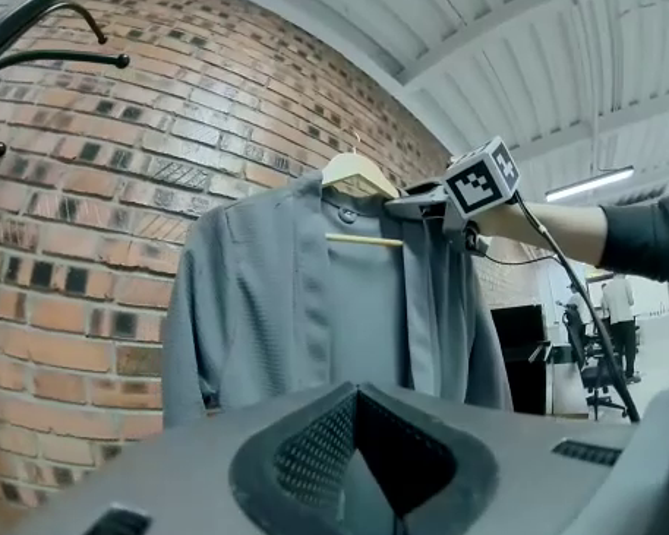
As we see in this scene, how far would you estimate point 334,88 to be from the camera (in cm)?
81.0

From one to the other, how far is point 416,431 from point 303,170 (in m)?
0.694

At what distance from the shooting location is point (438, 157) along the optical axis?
1407 mm

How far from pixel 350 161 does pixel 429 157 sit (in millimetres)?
1260

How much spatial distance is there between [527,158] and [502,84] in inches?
44.06

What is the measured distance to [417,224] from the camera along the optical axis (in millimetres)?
337

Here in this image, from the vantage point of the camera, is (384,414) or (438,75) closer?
(384,414)

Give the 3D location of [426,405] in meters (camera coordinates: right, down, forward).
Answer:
(0.036, 0.055, 0.074)

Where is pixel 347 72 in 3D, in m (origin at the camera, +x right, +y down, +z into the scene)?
(0.045, -0.984, 0.903)

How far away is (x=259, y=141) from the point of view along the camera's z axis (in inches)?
22.34

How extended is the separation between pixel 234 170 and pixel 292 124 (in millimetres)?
273

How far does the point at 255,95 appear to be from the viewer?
0.574m

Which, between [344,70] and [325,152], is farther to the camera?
[344,70]

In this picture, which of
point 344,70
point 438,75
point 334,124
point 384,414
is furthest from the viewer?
point 438,75

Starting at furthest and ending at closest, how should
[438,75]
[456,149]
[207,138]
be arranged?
[456,149]
[438,75]
[207,138]

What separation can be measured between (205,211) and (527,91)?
2831 millimetres

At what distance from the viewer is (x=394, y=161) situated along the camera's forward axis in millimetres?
987

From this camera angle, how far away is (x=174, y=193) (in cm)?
42.2

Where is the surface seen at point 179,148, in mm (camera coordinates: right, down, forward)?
(-368, -278, 435)

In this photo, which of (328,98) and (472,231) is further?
(328,98)

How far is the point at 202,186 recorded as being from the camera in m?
0.462

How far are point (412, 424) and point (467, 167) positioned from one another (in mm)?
259

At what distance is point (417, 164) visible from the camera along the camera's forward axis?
1.148 m
